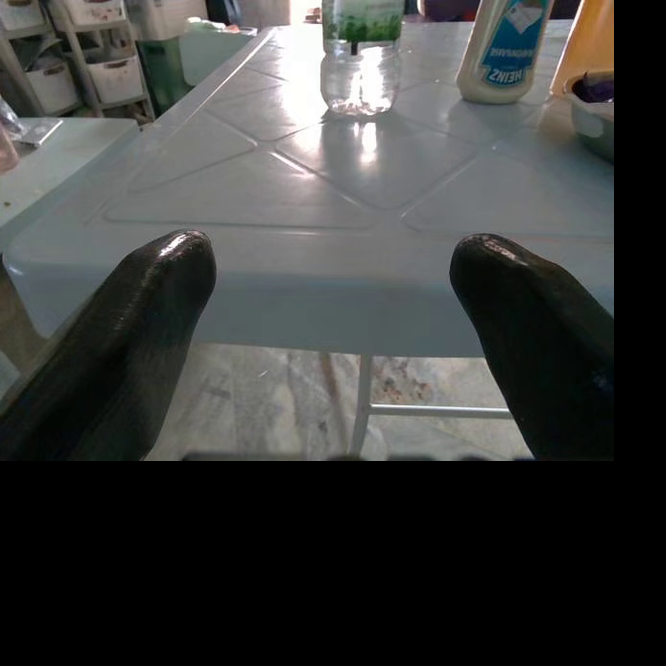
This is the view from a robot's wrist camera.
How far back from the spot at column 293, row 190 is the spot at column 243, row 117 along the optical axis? 4.1 in
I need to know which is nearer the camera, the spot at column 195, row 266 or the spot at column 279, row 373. the spot at column 195, row 266
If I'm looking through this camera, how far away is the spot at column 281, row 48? 21.9 in
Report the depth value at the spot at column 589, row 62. 12.8 in
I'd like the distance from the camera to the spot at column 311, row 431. 34.3 in
